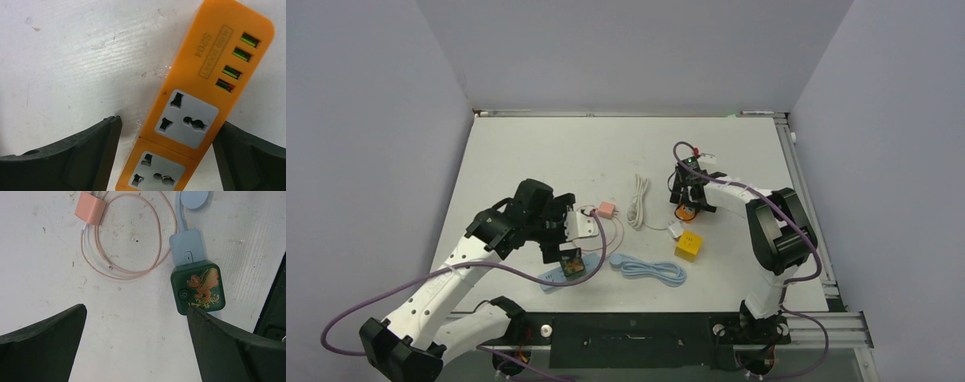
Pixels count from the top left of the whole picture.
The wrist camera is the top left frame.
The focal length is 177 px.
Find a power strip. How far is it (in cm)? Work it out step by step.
Position in the image: (209, 88)
Opposite edges: (160, 90), (224, 121)
Size in the image = sqrt((224 - 160)^2 + (121 - 90)^2) = 71 px
True size: about 4.8 cm
Depth = focal length * true size / size in the image = 177 * 4.8 / 71 = 12.0 cm
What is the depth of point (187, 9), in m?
0.129
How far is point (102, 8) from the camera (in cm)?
12.7
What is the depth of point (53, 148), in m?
0.077
